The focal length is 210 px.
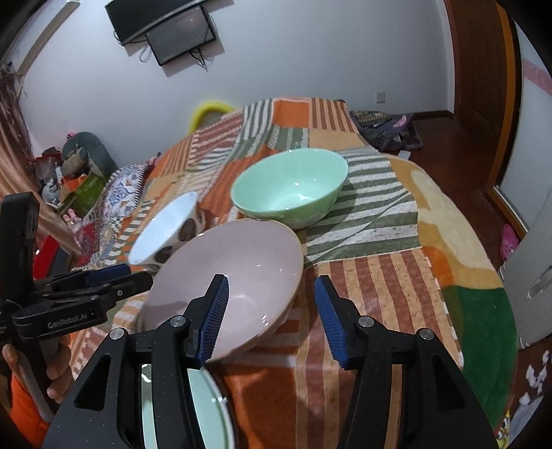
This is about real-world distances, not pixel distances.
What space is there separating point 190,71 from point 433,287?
155.4cm

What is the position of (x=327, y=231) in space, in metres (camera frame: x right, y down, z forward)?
(0.063, 0.002, 0.232)

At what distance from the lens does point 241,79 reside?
114.5 centimetres

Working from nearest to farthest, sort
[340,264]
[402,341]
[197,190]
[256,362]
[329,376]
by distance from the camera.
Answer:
[402,341]
[329,376]
[256,362]
[340,264]
[197,190]

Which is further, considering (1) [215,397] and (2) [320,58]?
(2) [320,58]

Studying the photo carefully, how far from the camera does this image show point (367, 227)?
0.19 metres

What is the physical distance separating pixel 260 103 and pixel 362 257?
64.6 cm

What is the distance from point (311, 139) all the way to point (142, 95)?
1.39 metres

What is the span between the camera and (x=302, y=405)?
12.1 cm

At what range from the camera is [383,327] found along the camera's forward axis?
6.8cm

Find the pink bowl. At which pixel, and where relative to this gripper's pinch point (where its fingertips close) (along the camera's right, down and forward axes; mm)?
(242,272), offset (-31, 9, 93)

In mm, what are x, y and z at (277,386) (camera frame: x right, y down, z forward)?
(5, 122, 134)

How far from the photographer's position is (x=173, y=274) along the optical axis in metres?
0.21

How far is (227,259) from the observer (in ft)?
0.75

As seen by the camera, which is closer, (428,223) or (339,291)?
(339,291)

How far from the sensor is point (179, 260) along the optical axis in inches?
8.81

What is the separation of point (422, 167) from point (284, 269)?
1363 mm

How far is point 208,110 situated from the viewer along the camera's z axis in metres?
1.25
